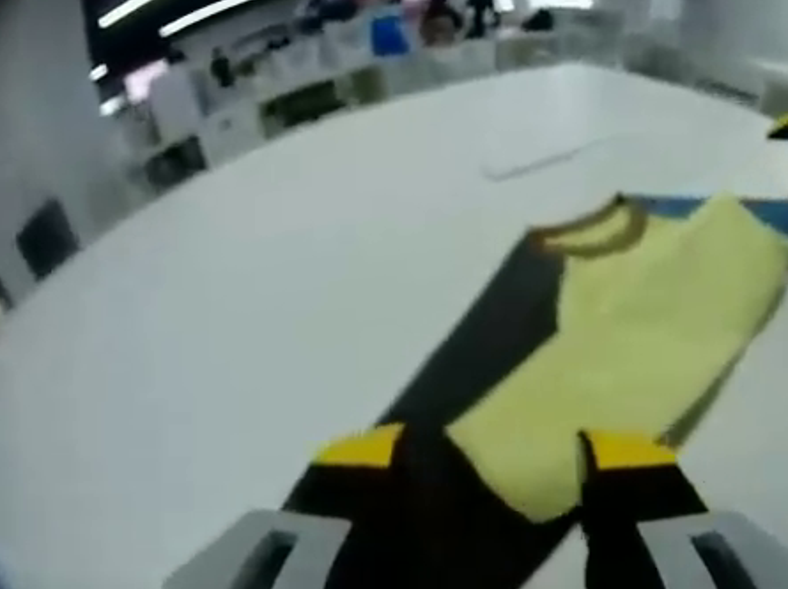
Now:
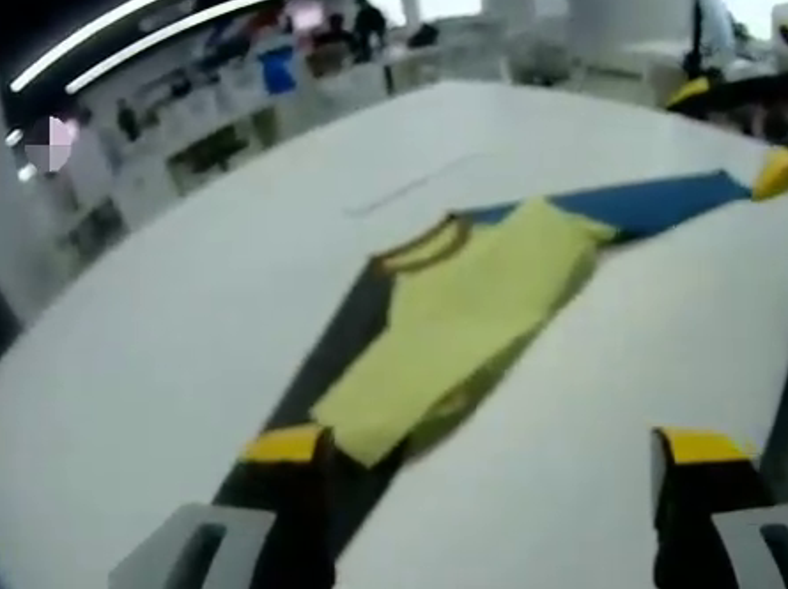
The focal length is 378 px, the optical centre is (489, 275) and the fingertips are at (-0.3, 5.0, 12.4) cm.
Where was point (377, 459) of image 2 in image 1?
[551, 515]
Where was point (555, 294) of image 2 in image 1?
[755, 314]
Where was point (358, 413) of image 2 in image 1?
[522, 442]
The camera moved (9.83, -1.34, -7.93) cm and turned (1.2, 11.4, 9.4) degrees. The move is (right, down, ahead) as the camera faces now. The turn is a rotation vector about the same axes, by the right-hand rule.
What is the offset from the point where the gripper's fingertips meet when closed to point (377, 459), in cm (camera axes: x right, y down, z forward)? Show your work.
Same point in image 1: (551, 515)
Lens distortion: too large to triangulate
Estimated depth ≈ 23.4 cm
Right of the camera ≈ -7.9 cm
Down from the camera ≈ 12.9 cm
From the fingertips = (right, down, depth) - fingertips = (-7.9, 12.9, 23.4) - (-0.3, 5.0, 12.4) = (-7.6, 7.9, 11.0) cm
Is that point where the fingertips would close? no
